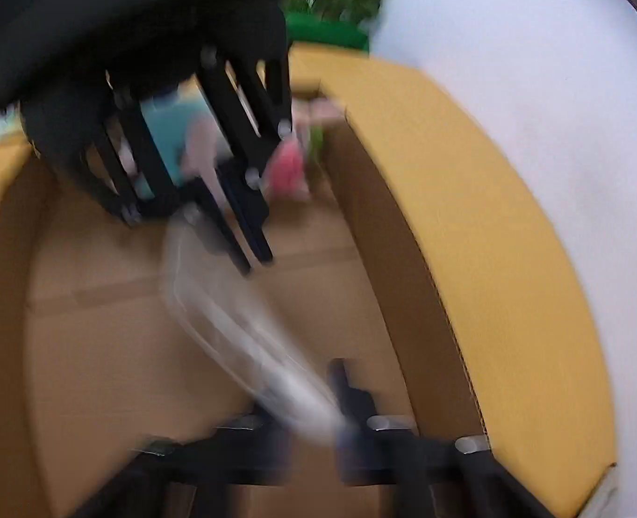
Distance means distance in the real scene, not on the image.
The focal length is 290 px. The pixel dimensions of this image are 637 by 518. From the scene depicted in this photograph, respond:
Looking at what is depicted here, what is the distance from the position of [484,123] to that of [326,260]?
58.6 cm

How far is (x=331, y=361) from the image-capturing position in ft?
0.679

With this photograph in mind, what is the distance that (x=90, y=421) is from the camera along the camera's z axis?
138mm

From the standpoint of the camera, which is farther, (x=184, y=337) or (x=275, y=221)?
(x=275, y=221)

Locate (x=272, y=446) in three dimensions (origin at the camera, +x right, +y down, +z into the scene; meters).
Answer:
(-0.013, 0.052, 0.067)

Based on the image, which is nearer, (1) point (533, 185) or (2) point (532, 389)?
(2) point (532, 389)

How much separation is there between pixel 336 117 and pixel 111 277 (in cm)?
24.2

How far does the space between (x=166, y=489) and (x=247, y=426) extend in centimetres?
3.2

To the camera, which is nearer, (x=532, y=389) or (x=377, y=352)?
(x=532, y=389)

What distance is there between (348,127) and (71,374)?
0.313 meters

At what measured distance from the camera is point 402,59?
29.09 inches

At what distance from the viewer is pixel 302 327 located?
8.54 inches

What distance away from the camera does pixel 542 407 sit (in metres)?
0.141

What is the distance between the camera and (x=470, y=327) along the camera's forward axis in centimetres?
15.9

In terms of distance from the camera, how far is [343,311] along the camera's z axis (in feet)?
0.758

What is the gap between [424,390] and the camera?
7.08 inches

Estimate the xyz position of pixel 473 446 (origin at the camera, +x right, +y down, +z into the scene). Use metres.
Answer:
(0.046, 0.053, 0.061)
